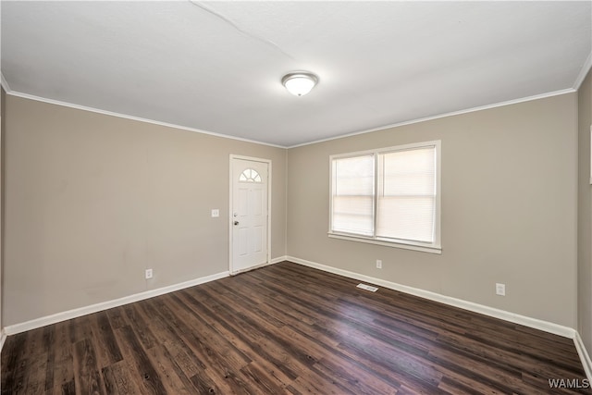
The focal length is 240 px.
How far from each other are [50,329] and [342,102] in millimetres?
4044

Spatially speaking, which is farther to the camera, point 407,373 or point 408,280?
point 408,280

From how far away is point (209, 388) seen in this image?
1786 mm

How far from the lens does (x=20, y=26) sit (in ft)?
4.89

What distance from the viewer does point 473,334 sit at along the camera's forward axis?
2.44 meters

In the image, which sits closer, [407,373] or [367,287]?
[407,373]

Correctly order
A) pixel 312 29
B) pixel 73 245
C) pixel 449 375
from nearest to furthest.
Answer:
1. pixel 312 29
2. pixel 449 375
3. pixel 73 245

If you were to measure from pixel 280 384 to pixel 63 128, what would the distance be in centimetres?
352

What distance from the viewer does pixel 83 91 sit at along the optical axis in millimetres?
2420

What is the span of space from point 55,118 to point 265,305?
3.29m

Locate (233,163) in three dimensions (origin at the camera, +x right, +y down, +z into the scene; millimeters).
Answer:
(-1139, -625, 4344)

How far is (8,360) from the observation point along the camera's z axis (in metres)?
2.06

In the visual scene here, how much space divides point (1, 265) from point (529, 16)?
4.71m

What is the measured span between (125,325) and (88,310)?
2.15ft

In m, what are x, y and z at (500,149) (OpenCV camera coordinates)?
(2.37, -0.56, 2.76)

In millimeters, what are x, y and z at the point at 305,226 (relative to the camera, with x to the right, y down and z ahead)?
(198, 585, 4859)

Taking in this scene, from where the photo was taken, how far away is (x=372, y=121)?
11.3 feet

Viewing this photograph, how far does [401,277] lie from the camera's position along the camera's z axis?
3502 millimetres

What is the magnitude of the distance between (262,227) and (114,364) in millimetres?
3040

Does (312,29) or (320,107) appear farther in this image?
(320,107)

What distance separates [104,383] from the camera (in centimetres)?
184

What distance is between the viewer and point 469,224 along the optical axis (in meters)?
2.96

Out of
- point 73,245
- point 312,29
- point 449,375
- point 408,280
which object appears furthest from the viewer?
point 408,280
